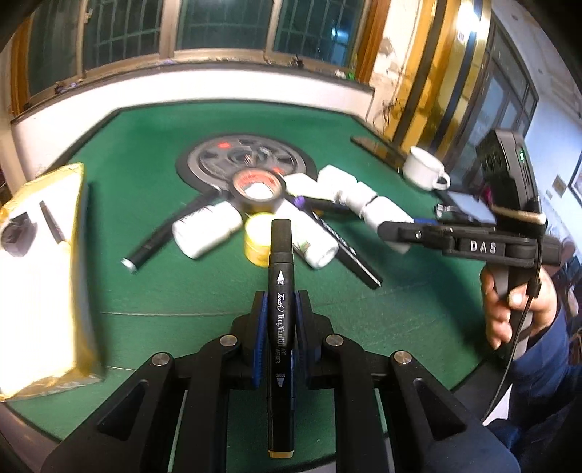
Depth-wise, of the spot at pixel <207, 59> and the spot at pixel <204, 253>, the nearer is the spot at pixel <204, 253>.
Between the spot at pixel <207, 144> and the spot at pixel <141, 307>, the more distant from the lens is the spot at pixel <207, 144>.
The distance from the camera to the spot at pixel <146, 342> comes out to 13.9 centimeters.
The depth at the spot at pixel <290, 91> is 117.4 centimeters.
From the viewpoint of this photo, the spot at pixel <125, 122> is 44.6 centimeters away.
